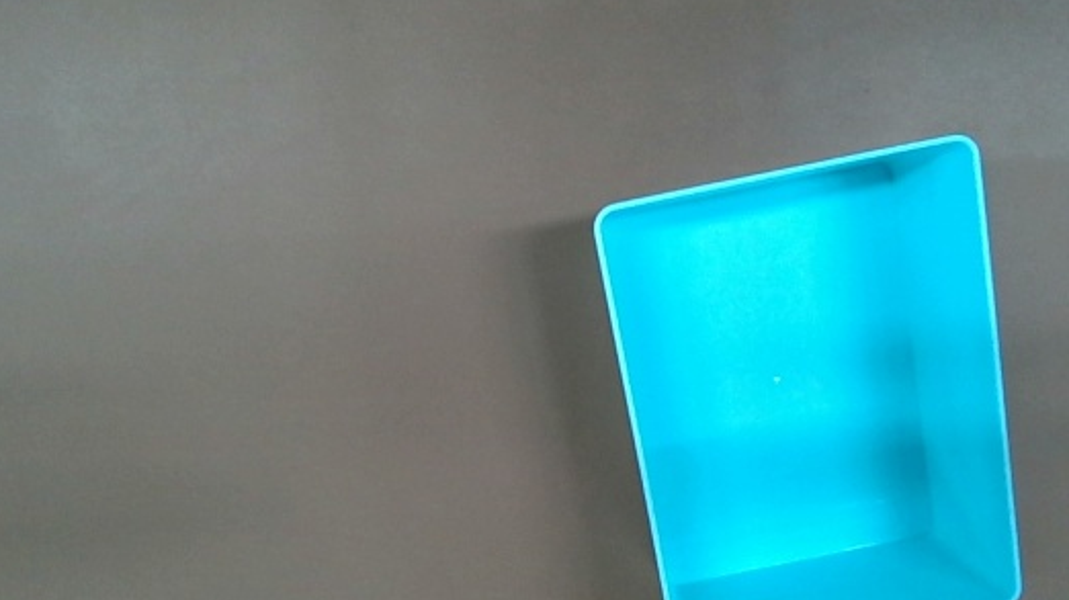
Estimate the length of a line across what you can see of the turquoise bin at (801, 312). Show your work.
Real span ≈ 25.3 cm
Edges: (635, 438), (999, 369)
Span in the image = √((999 − 635)² + (438 − 369)²) = 370 px
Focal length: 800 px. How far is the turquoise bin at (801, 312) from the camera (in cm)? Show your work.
Depth = focal length × real span ÷ span in the image = 800 × 25.3 ÷ 370 = 54.7 cm
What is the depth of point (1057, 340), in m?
0.603
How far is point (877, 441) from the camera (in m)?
0.612
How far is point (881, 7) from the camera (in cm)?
55.9
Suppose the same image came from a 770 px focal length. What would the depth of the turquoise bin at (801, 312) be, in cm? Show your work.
Depth = focal length × real span ÷ span in the image = 770 × 25.3 ÷ 370 = 52.7 cm
